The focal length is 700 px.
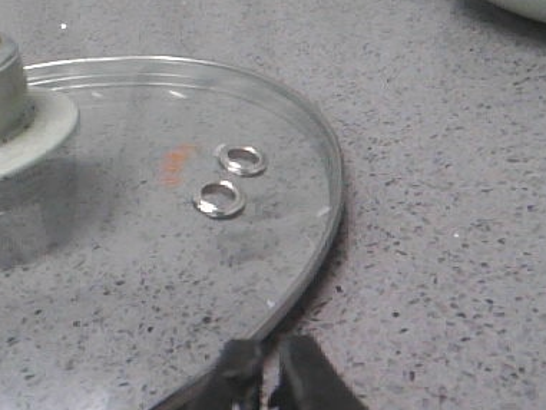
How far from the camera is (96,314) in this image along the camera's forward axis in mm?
205

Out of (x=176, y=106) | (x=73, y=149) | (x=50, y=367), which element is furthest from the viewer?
(x=176, y=106)

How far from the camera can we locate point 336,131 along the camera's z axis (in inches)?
11.04

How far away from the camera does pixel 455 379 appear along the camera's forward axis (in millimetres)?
170

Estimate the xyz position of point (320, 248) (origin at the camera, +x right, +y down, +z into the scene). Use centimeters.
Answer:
(1.4, 1.3, 21.0)

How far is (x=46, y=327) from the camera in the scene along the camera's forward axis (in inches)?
8.01

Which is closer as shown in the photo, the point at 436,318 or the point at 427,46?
the point at 436,318

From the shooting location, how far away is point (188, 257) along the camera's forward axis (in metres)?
0.22

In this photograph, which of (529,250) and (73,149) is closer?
(529,250)

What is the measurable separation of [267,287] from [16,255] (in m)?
0.09

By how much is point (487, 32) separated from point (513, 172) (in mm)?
125

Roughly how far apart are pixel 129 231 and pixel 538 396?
138 mm

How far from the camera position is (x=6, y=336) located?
0.20m

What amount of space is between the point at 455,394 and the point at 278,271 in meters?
0.07

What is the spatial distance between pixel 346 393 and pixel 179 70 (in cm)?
28.0

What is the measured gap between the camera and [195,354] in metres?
0.19

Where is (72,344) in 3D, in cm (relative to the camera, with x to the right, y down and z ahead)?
(-5.6, 3.9, 19.6)

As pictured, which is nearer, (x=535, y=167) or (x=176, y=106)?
(x=535, y=167)

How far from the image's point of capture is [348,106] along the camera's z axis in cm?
29.6

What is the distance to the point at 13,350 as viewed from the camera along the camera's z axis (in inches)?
7.76

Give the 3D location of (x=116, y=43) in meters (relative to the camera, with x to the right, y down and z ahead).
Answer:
(-0.087, -0.090, 0.396)

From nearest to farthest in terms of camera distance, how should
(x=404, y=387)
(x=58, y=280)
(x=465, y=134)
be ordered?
(x=404, y=387) < (x=58, y=280) < (x=465, y=134)

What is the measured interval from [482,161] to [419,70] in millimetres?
82
